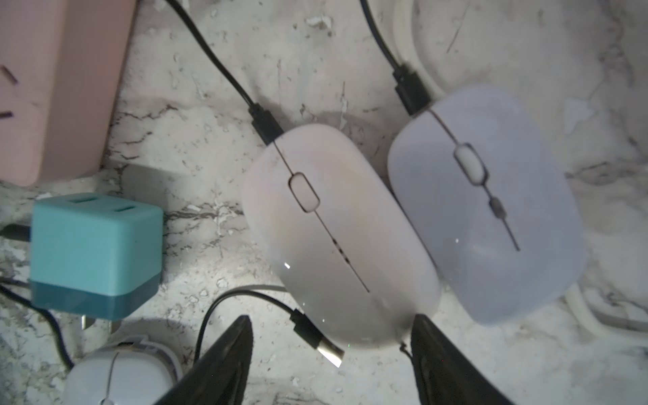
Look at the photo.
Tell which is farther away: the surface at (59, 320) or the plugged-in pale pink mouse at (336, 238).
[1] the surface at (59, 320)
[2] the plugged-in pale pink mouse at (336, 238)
1
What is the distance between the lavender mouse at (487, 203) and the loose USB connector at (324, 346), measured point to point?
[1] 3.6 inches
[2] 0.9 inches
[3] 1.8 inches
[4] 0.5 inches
1
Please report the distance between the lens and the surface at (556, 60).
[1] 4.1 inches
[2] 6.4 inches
1
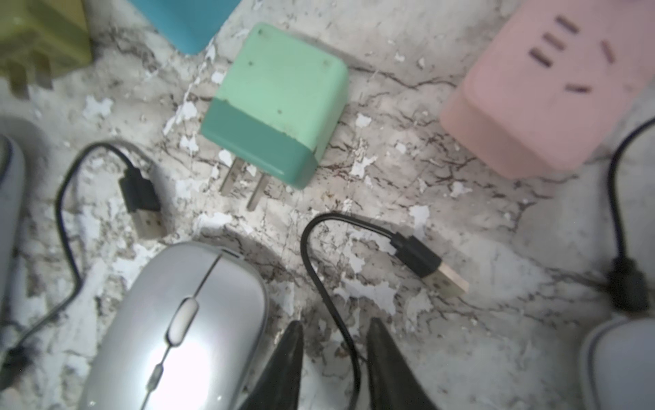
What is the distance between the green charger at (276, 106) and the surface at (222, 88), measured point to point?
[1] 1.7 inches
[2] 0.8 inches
2
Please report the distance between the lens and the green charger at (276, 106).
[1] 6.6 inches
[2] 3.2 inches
2
